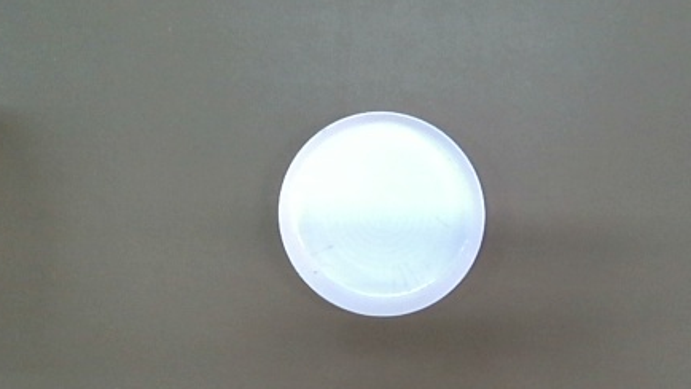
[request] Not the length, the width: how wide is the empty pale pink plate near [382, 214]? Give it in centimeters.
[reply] Something like 18.4 centimeters.
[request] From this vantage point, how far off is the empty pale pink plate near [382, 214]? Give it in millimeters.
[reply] Roughly 568 millimeters from the viewpoint.
